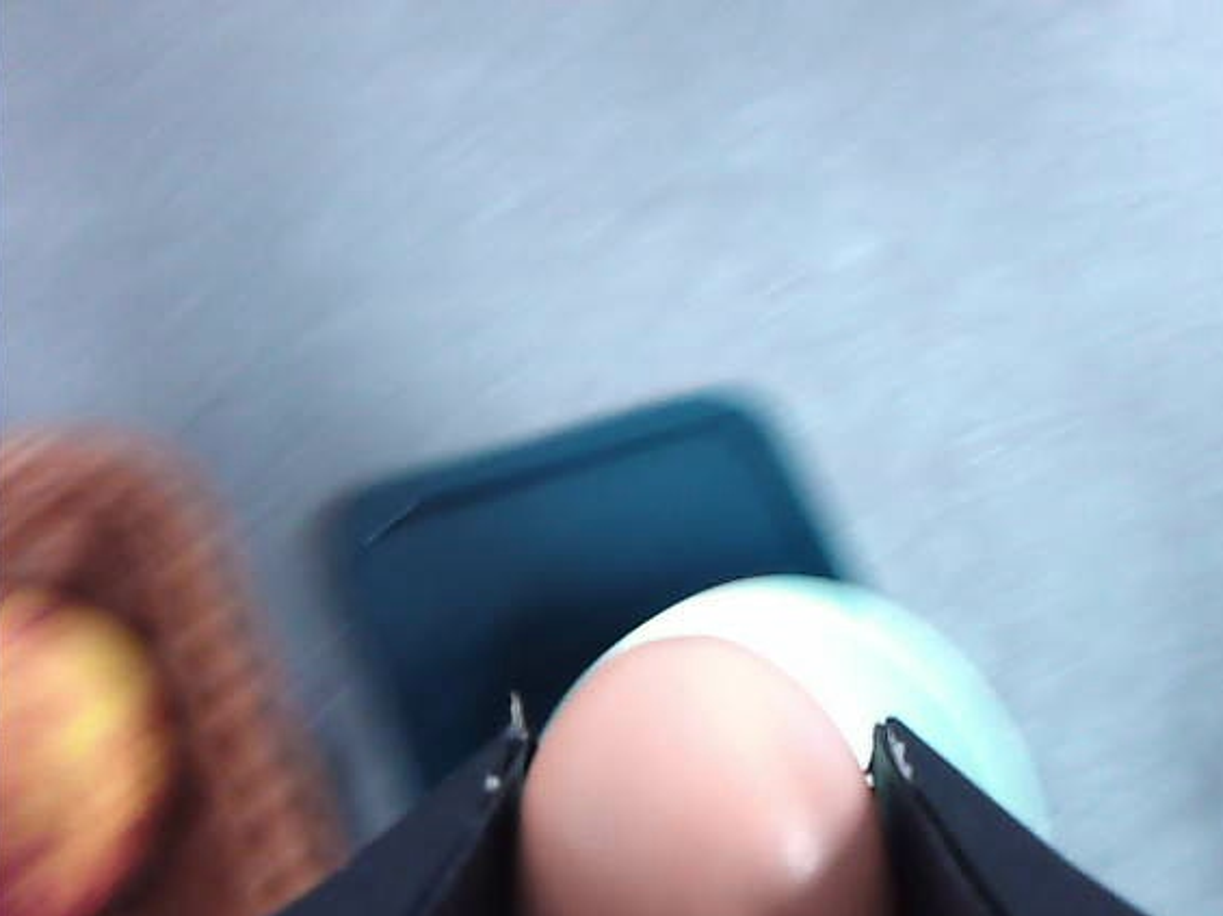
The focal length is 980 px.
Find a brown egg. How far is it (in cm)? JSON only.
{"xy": [706, 882], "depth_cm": 9.5}
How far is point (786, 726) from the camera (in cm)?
10.6
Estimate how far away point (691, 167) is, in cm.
43.2
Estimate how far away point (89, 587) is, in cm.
23.5
